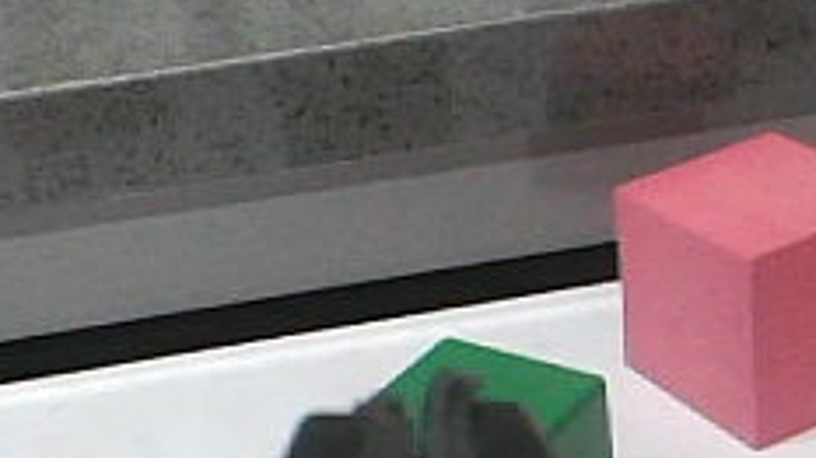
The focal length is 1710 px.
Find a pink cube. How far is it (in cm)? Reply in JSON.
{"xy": [768, 253], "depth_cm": 44.9}
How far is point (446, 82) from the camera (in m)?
0.531
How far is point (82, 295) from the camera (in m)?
0.553
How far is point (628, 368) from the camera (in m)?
0.515
